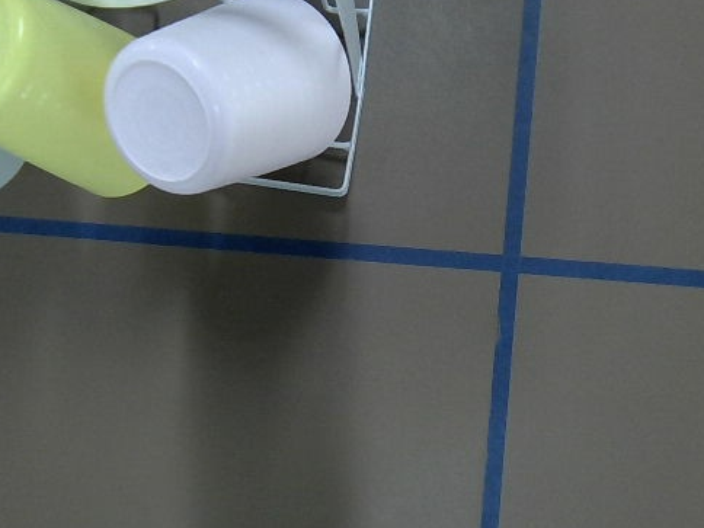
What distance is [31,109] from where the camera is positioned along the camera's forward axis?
24.9 cm

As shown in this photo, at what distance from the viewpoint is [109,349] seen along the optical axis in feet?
1.290

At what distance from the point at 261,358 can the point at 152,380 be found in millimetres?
66

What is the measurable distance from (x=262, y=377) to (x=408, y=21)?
22.4cm

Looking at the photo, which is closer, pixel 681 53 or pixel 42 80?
pixel 42 80

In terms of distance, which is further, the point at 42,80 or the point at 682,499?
the point at 682,499

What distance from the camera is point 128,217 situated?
0.399 metres

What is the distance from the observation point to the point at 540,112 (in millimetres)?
388

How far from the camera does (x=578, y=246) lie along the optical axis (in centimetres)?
38.1

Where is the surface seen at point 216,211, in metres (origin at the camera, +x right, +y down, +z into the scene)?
(-0.080, -0.031, 0.395)

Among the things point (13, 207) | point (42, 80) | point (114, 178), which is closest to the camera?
point (42, 80)

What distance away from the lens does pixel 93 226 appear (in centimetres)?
39.9

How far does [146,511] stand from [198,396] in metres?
0.073

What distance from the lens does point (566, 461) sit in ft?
1.222

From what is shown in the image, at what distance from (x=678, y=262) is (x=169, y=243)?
291 millimetres

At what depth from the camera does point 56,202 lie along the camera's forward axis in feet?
1.319

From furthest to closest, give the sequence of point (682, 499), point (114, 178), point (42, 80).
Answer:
point (682, 499) → point (114, 178) → point (42, 80)

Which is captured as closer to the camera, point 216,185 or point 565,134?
point 216,185

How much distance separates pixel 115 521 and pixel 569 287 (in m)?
0.293

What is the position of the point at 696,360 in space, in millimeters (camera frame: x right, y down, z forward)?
(191, 53, 372)

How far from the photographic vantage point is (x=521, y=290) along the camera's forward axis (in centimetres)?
38.1

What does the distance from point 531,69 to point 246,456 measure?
0.907 ft

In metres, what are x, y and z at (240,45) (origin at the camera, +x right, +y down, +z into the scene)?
(-0.040, -0.078, 0.243)
